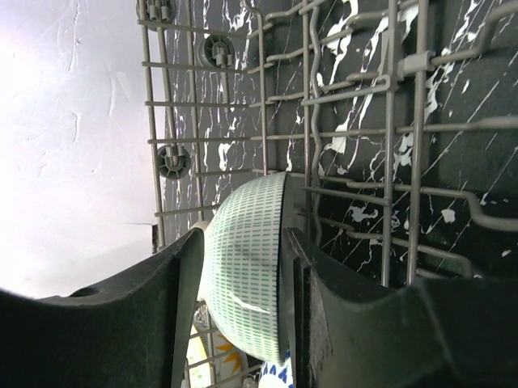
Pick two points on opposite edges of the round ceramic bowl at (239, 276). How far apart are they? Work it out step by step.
Actual size ≈ 9.0 cm
Edge pixels: (242, 350), (250, 181)
Size in the image = √((250 − 242)² + (350 − 181)²) = 169 px
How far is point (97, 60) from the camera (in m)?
0.507
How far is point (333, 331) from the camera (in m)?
0.073
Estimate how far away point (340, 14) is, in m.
0.186
